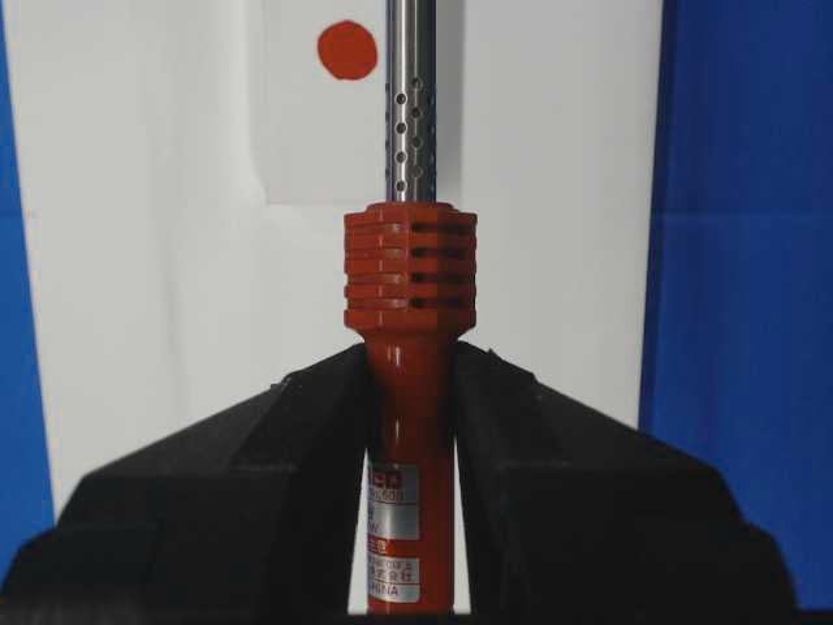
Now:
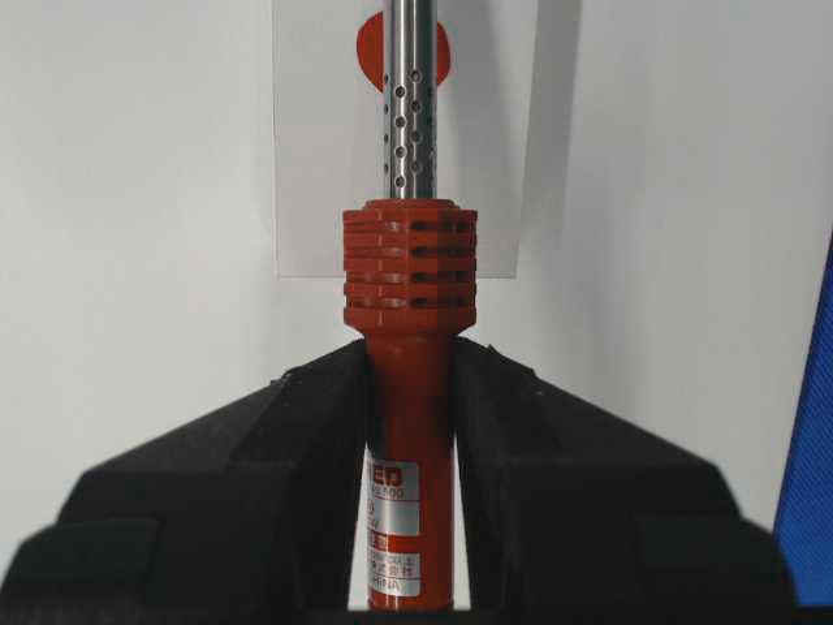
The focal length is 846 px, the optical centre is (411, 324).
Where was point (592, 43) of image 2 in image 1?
[478, 45]
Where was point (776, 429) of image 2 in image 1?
[633, 326]
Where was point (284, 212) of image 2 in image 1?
[271, 161]
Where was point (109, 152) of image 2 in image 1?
[149, 123]
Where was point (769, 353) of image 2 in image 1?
[622, 267]
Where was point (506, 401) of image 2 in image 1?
on the gripper
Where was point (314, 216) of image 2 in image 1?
[292, 163]
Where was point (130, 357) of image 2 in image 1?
[159, 275]
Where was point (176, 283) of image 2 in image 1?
[193, 218]
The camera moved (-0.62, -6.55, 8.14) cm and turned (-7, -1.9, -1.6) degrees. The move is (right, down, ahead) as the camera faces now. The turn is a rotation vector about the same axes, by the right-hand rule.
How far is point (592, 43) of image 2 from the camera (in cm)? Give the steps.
Match in image 1: (478, 45)
Lens distortion: small
Corrected for the turn = (478, 45) rotated by (7, 1.9, 1.6) degrees = (520, -74)
Parallax in y = -74 − 43 = -117 px
Pixels from centre = -74 − 324 = -398 px
Depth = (focal length × move down − pixels from centre × move ahead) ÷ parallax = (846 × (-6.55) − (-398) × 8.14) ÷ (-117) = (-5541.3 − (-3239.72)) ÷ (-117) = -2301.58 ÷ (-117) = 19.7 cm
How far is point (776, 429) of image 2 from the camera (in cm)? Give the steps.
Match in image 1: (633, 326)
Lens distortion: small
Corrected for the turn = (633, 326) rotated by (7, 1.9, 1.6) degrees = (666, 228)
Parallax in y = 228 − 429 = -201 px
Pixels from centre = 228 − 324 = -96 px
Depth = (focal length × move down − pixels from centre × move ahead) ÷ parallax = (846 × (-6.55) − (-96) × 8.14) ÷ (-201) = (-5541.3 − (-781.44)) ÷ (-201) = -4759.86 ÷ (-201) = 23.7 cm
